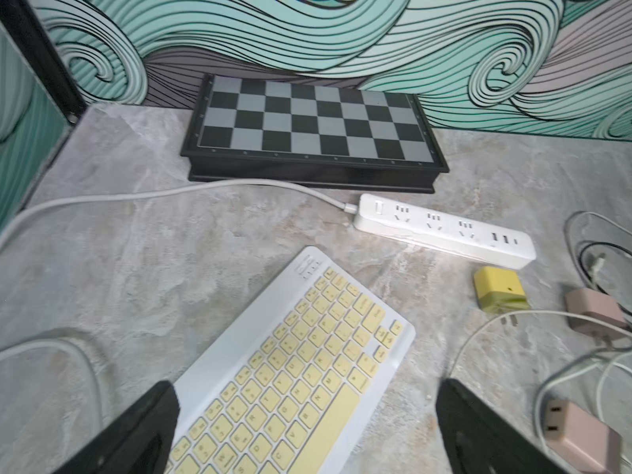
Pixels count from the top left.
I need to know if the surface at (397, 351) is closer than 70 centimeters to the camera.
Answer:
yes
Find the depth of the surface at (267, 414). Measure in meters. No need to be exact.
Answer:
0.23 meters
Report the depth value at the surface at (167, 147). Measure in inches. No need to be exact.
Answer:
15 inches
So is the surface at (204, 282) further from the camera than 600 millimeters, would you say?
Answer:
no
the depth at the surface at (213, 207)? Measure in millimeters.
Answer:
339 millimeters
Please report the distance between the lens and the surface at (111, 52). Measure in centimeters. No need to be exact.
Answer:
40 centimeters
